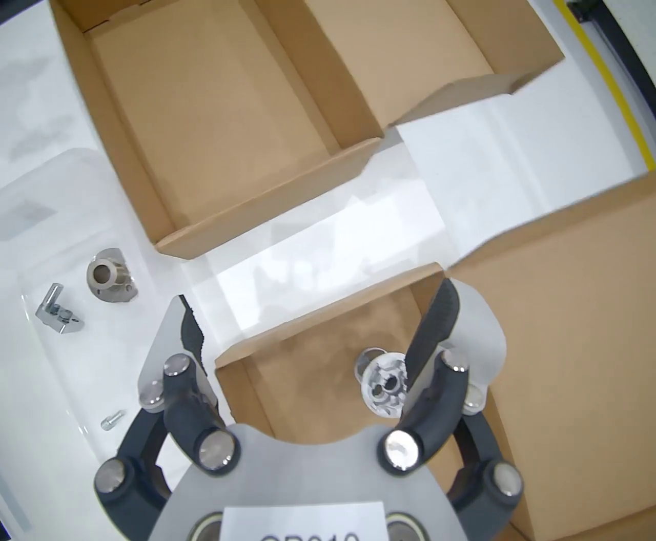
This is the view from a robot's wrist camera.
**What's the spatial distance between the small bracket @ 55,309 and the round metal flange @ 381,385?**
326 millimeters.

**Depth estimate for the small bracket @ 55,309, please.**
232 millimeters.

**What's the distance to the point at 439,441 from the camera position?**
62 millimeters.

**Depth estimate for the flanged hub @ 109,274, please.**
236 millimeters.

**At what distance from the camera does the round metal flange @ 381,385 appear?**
215 millimeters.

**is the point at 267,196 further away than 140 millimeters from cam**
Yes.

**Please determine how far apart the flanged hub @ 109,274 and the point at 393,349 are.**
304 millimeters.

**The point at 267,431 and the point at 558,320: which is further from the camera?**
The point at 267,431.

